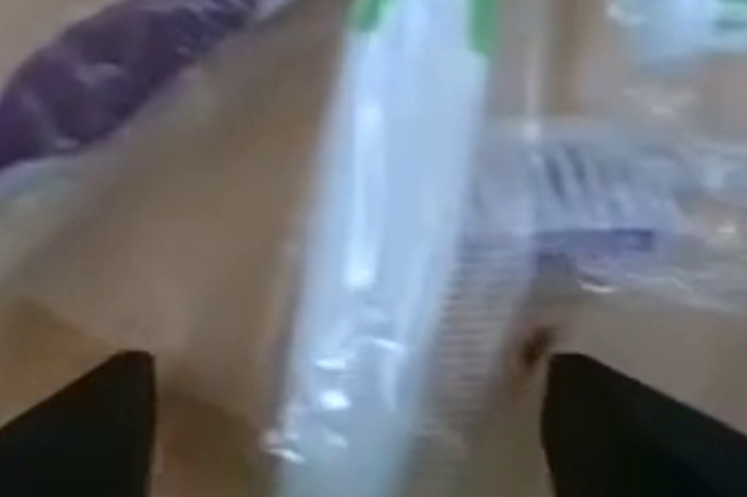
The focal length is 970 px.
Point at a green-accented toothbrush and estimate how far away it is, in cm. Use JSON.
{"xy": [421, 34], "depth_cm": 8.7}
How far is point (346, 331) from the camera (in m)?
0.088
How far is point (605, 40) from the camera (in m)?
0.114
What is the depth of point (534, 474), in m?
0.114
